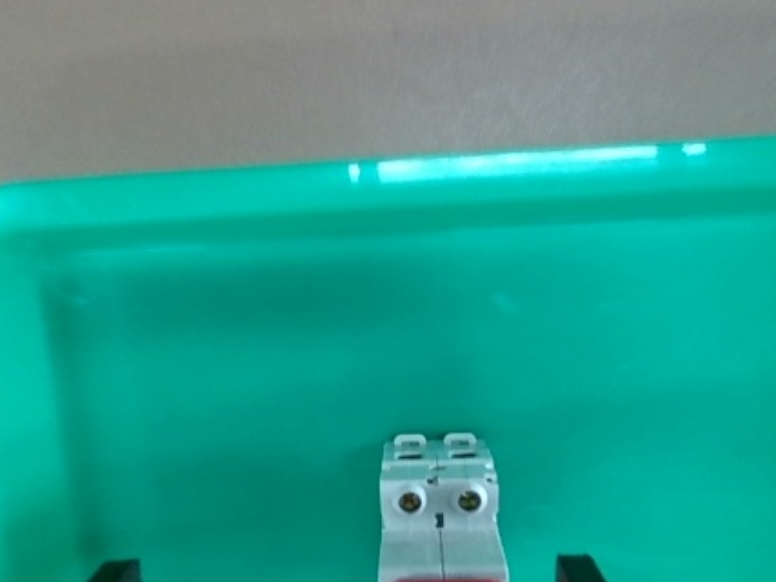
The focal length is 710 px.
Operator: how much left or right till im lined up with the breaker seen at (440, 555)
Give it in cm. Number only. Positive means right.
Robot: 2.4
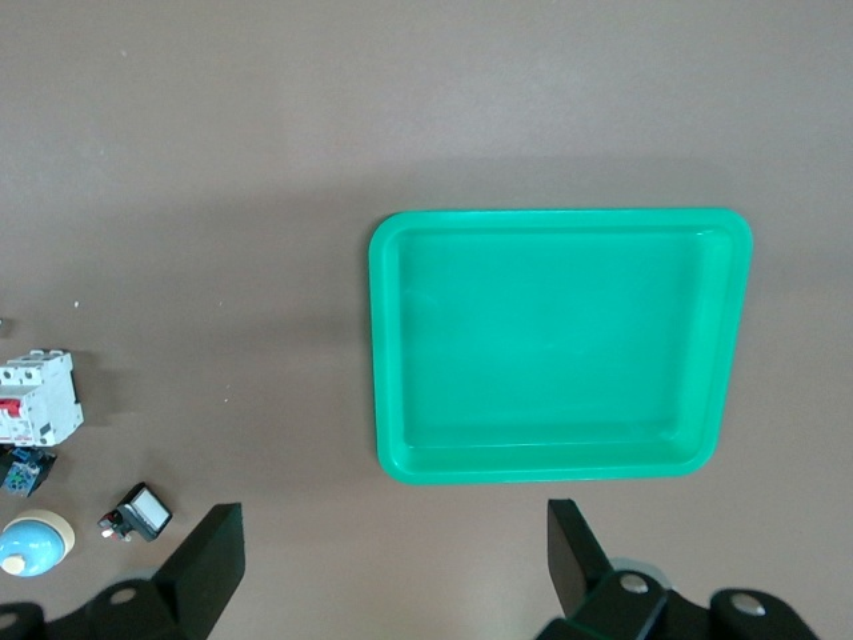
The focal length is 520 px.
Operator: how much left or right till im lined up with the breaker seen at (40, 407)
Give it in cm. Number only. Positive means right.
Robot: -32.4
